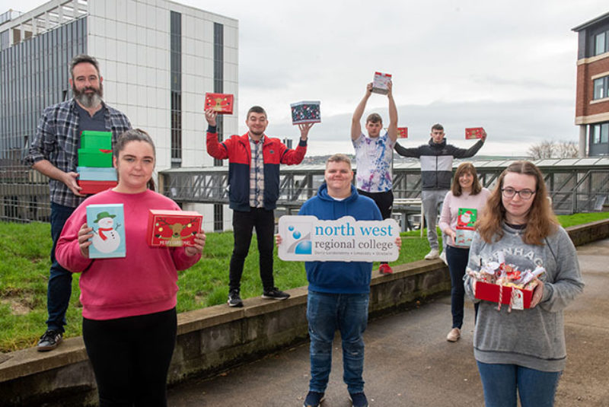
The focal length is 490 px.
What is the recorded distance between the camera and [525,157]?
2659 centimetres

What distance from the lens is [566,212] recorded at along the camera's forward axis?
19.6 metres

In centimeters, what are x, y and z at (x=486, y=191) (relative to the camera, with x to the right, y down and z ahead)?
(205, -14, 554)

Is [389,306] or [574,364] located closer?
[574,364]

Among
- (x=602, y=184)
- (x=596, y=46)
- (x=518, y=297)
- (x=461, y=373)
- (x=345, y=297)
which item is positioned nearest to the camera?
(x=518, y=297)

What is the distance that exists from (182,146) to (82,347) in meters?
50.5

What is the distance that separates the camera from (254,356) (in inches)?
196

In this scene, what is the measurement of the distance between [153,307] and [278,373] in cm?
230

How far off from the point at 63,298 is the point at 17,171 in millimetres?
54827

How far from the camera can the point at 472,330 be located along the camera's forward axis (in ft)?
19.5

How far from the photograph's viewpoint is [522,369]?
2701 mm

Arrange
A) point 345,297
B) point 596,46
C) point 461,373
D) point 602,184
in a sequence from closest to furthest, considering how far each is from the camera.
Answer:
point 345,297 < point 461,373 < point 602,184 < point 596,46

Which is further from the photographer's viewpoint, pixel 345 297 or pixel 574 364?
pixel 574 364

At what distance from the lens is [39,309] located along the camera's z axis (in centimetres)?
499

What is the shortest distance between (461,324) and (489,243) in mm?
3157

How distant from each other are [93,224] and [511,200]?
90.6 inches

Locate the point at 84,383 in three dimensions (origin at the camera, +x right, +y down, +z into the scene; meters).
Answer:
(-1.66, 1.36, 3.71)

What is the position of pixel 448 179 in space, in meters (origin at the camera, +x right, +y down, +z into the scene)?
(2.21, -0.37, 7.54)

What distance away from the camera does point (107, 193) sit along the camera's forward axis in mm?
2781

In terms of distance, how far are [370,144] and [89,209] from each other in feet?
14.3

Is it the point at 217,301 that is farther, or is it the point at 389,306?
the point at 389,306

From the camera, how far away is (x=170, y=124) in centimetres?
5112

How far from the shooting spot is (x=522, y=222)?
2.85 metres
